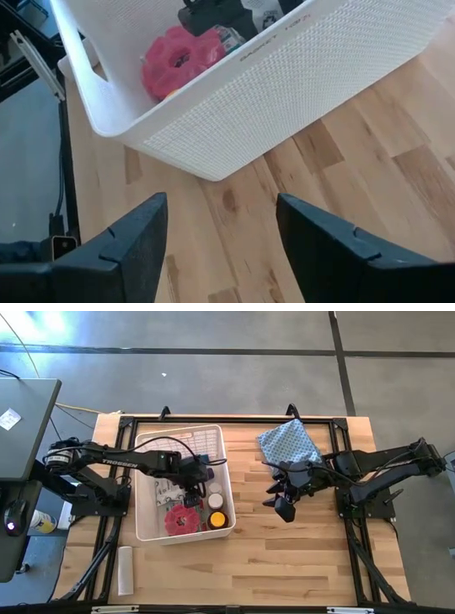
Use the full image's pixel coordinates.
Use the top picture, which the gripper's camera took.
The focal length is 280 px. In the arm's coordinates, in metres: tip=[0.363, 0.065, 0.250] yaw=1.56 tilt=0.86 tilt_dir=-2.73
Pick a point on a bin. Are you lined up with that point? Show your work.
Bin: pixel (264, 95)
Going straight down, the gripper lands at: (304, 251)
Error right in the image ≈ 0.000 m
Error up in the image ≈ 0.119 m
Image right, in the arm's axes = (cos(yaw), sin(yaw)) = (cos(1.56), sin(1.56)) = (0.011, 1.000)
Image up, in the arm's axes = (-sin(yaw), cos(yaw)) = (-1.000, 0.011)
Move = error right * image right + error up * image up = 0.000 * (0.011, 1.000) + 0.119 * (-1.000, 0.011) = (-0.119, 0.001) m
Target = tip + move = (0.363, 0.065) + (-0.119, 0.001) = (0.244, 0.066) m
Distance to move = sqrt((-0.119)^2 + 0.001^2) = 0.119 m
Lined up (within 0.02 m)? 0.119 >= 0.02, so no
